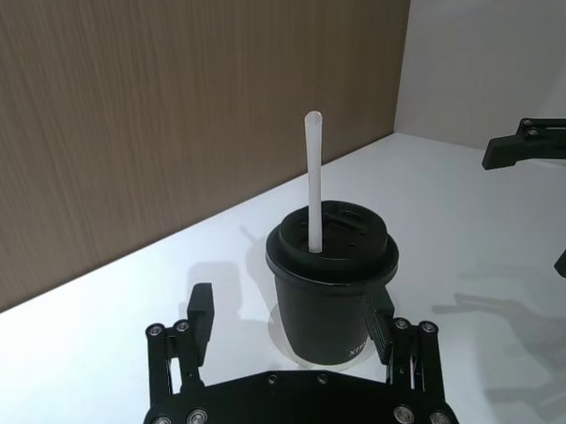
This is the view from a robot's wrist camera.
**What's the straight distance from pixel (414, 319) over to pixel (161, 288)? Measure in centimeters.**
24 centimeters.

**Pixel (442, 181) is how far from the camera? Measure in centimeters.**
60 centimeters.

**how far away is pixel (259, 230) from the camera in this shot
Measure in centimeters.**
45 centimeters.

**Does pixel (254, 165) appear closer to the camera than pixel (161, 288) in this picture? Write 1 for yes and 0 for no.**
0

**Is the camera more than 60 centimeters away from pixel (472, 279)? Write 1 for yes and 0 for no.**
0

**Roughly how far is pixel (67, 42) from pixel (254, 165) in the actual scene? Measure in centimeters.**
27 centimeters.

